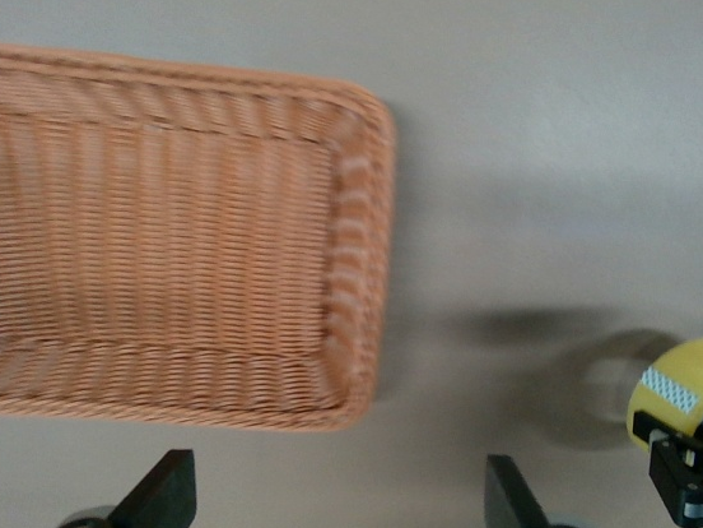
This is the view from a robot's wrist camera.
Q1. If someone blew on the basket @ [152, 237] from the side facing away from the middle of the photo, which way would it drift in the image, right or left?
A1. Right

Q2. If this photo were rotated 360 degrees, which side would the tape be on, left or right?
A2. Right

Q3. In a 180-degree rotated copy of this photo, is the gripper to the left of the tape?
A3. No

